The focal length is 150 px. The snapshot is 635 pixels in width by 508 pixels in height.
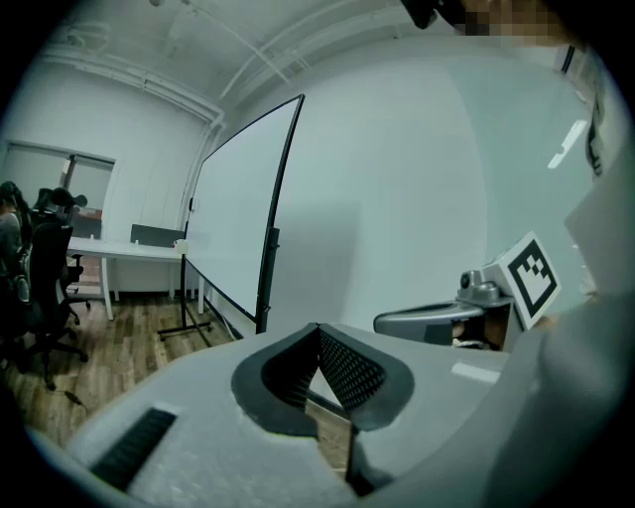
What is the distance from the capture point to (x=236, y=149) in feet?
2.214

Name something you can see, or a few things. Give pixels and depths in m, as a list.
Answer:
- whiteboard (234, 217): 0.583 m

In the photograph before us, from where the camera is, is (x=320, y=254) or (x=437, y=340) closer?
(x=437, y=340)

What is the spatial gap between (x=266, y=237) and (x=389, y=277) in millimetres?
584

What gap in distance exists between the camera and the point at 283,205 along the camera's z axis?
111.8cm

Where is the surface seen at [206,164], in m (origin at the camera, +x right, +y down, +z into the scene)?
(-0.947, -0.754, 0.987)

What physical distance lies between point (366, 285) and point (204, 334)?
168.2 centimetres

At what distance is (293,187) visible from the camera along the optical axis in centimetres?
107.8

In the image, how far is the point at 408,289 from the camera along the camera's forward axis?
0.633 meters

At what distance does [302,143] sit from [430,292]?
1.367 metres

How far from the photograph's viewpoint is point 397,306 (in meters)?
0.652

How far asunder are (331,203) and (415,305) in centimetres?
71.5

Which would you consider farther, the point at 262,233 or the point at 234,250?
the point at 234,250

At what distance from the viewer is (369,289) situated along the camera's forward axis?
733 mm

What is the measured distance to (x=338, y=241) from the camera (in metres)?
0.845

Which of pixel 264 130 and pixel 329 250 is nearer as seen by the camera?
pixel 264 130

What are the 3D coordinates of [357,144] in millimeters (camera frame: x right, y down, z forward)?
(251, -698, 823)

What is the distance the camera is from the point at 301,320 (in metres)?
0.944
